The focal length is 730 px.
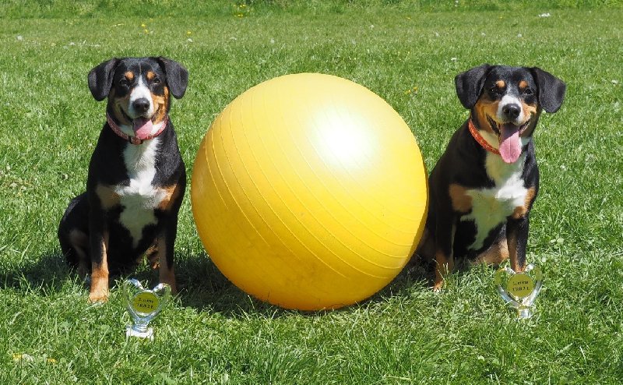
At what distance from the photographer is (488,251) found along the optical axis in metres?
4.86

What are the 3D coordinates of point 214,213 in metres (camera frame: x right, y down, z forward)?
(-0.52, 0.11, 3.87)

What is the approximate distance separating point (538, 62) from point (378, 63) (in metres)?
2.44

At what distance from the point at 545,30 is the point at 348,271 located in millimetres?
13425

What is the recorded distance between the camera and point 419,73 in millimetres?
9922

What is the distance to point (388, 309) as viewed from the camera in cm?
426

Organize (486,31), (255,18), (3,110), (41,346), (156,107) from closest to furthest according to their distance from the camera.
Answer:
(41,346) → (156,107) → (3,110) → (486,31) → (255,18)

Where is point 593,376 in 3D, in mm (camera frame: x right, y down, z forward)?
(1354, 882, 3492)

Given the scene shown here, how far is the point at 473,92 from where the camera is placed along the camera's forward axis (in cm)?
430

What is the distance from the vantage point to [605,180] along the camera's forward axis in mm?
6109

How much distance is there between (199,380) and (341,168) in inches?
48.4

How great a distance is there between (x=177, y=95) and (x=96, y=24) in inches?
566

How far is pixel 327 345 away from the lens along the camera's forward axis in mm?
3703

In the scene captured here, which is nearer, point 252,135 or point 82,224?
point 252,135

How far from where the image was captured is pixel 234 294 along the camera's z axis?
14.3 ft

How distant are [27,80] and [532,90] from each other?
7.05 metres

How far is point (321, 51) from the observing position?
1102 cm

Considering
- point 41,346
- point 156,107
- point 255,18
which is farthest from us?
point 255,18

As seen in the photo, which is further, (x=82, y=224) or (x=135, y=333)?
(x=82, y=224)

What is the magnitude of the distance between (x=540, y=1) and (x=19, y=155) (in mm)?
18211

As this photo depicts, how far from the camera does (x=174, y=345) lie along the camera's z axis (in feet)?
11.7

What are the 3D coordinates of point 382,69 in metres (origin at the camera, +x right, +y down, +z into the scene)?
(0.98, -1.69, 9.99)
